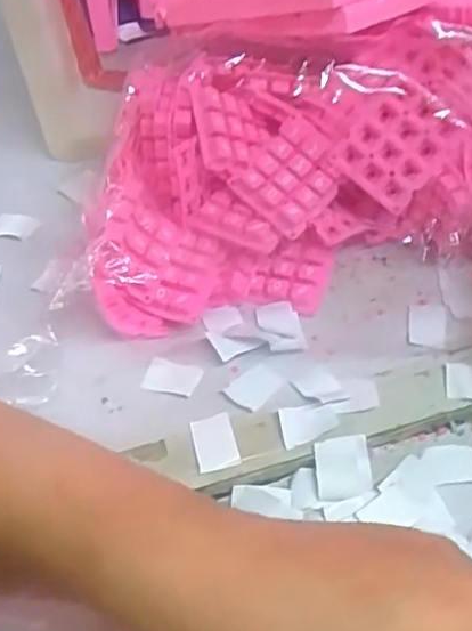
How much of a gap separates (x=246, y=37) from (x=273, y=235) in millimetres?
122

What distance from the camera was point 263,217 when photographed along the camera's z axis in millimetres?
376

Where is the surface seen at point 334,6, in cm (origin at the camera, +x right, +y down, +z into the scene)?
(5.4, -16.9, 36.8)

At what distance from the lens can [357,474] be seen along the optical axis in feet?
1.081

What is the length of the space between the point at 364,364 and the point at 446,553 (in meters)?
0.160

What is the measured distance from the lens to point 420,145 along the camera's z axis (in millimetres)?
365

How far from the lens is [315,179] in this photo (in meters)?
0.378

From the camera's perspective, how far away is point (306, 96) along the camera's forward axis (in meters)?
0.424

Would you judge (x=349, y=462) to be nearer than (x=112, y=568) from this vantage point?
No

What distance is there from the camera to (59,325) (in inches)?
14.96

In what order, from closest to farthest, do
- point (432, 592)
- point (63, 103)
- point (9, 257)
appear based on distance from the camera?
point (432, 592)
point (9, 257)
point (63, 103)

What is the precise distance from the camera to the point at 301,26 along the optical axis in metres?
0.389

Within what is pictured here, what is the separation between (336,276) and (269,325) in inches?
2.21

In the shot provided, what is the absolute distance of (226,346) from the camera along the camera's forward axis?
365 millimetres

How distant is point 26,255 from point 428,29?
0.934ft

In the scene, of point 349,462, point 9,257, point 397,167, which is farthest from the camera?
point 9,257

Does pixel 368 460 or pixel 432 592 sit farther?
pixel 368 460

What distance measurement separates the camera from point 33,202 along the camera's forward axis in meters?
0.446

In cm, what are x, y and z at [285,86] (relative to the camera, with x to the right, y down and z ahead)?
(3.1, -14.1, 41.3)

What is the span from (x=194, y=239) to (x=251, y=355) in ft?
0.247

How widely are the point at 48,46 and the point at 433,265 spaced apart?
307 millimetres

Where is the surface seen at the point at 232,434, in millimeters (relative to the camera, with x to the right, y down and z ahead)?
(-2, 60, 341)
